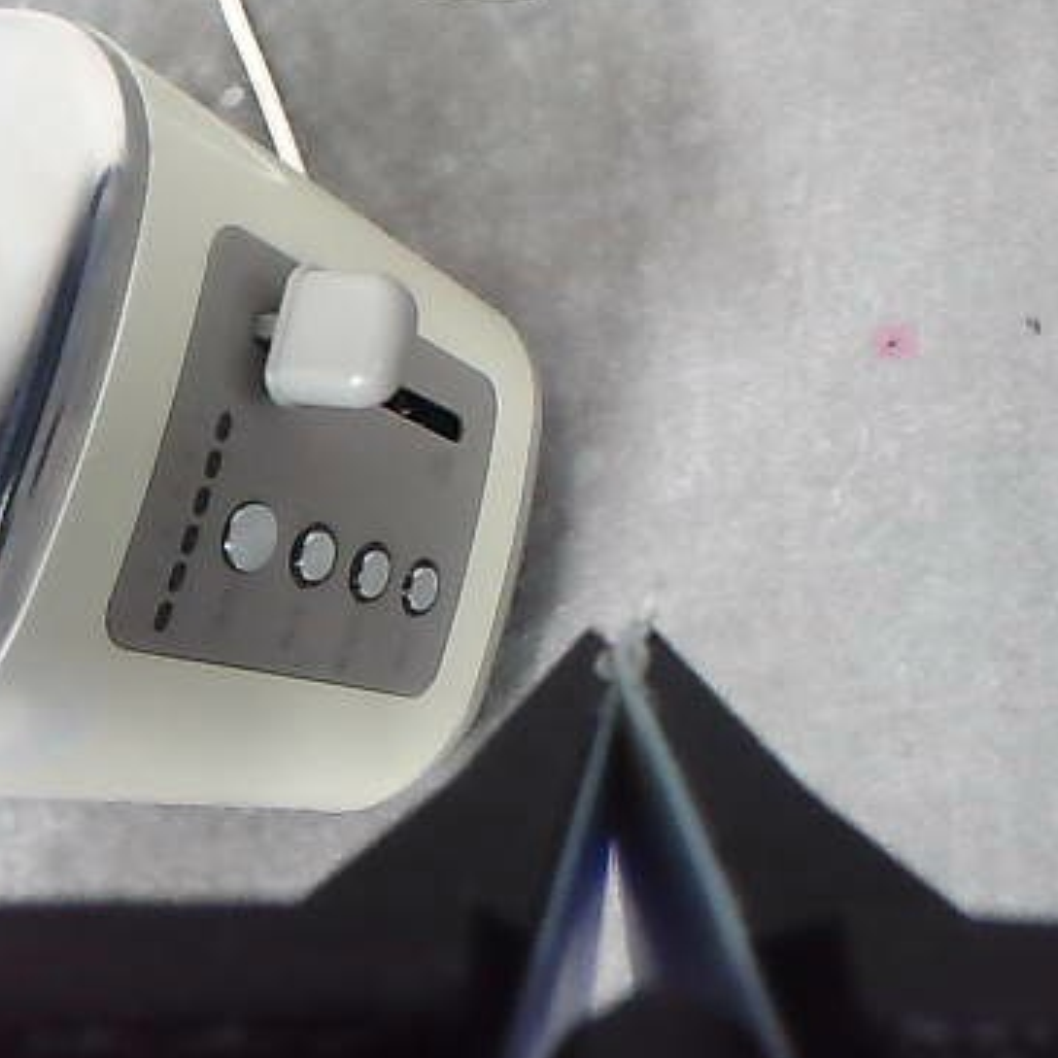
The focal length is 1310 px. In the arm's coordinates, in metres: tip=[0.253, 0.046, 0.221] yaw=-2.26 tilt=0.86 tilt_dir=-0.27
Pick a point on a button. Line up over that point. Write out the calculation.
Button: at (249, 543)
Where the gripper would land: (1010, 822)
Error right in the image: about -0.123 m
Error up in the image: about 0.046 m
Image right, in the arm's axes = (cos(yaw), sin(yaw)) = (cos(-2.26), sin(-2.26)) = (-0.636, -0.772)
Image up, in the arm's axes = (-sin(yaw), cos(yaw)) = (0.772, -0.636)
Move = error right * image right + error up * image up = -0.123 * (-0.636, -0.772) + 0.046 * (0.772, -0.636) = (0.114, 0.066) m
Goal = tip + move = (0.253, 0.046) + (0.114, 0.066) = (0.367, 0.112) m
Length of the move = sqrt(0.114^2 + 0.066^2) = 0.132 m
Lined up before moving (within 0.02 m)? 0.132 >= 0.02, so no
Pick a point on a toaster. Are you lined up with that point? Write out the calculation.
Toaster: at (112, 470)
Where the gripper would land: (1010, 822)
Error right in the image: about -0.124 m
Error up in the image: about 0.050 m
Image right, in the arm's axes = (cos(yaw), sin(yaw)) = (cos(-2.26), sin(-2.26)) = (-0.636, -0.772)
Image up, in the arm's axes = (-sin(yaw), cos(yaw)) = (0.772, -0.636)
Move = error right * image right + error up * image up = -0.124 * (-0.636, -0.772) + 0.050 * (0.772, -0.636) = (0.117, 0.064) m
Goal = tip + move = (0.253, 0.046) + (0.117, 0.064) = (0.370, 0.110) m
Length of the move = sqrt(0.117^2 + 0.064^2) = 0.133 m
Lined up (within 0.02 m)? 0.133 >= 0.02, so no
